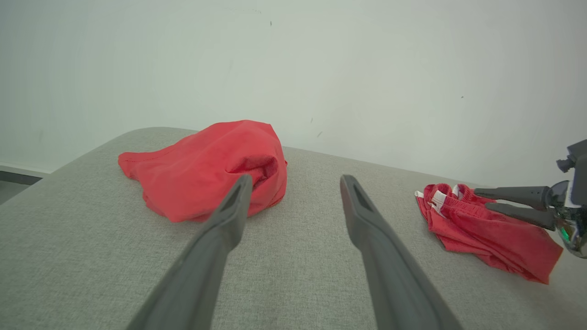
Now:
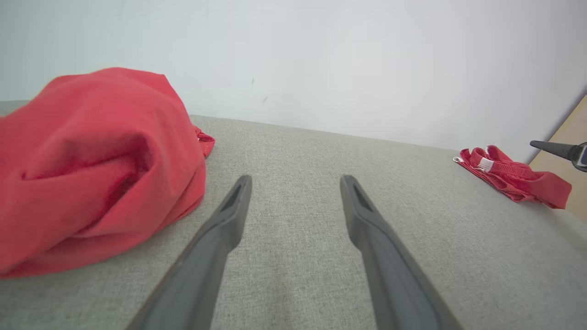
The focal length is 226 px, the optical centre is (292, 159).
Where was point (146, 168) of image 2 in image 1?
[265, 175]
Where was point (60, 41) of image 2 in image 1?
[188, 89]
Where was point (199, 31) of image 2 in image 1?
[277, 84]
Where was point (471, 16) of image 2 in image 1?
[510, 67]
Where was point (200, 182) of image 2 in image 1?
[283, 186]
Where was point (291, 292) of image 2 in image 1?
[333, 255]
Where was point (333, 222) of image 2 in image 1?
hidden
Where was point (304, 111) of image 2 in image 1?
[351, 144]
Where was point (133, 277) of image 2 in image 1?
[250, 230]
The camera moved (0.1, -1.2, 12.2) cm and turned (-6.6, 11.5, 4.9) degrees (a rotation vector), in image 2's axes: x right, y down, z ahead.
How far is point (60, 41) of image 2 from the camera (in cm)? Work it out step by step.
Match in image 1: (188, 89)
Lens distortion: too large to triangulate
Depth ≈ 33.8 cm
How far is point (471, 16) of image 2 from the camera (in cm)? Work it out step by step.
Match in image 1: (510, 67)
Lens distortion: too large to triangulate
Depth ≈ 52.5 cm
